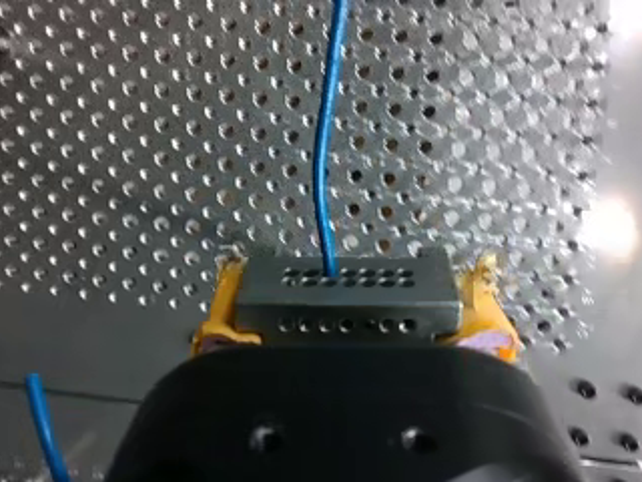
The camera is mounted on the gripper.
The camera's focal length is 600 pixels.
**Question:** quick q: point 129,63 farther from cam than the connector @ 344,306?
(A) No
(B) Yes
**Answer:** (B)

